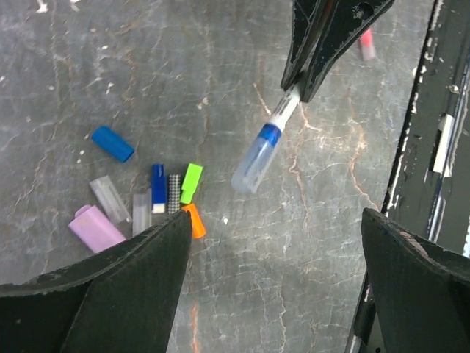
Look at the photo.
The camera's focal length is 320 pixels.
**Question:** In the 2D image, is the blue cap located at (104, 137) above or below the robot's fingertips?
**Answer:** Above.

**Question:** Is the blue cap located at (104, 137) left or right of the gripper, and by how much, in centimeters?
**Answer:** left by 13.7

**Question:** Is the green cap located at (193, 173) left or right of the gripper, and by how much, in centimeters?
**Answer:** left by 7.2

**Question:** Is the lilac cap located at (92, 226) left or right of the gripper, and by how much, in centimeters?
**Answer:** left by 14.4

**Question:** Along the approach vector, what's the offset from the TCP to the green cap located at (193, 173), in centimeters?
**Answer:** 9.7

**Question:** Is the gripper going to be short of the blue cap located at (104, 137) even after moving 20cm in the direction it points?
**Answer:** No.

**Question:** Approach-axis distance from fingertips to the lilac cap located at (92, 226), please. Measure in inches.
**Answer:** 1.9

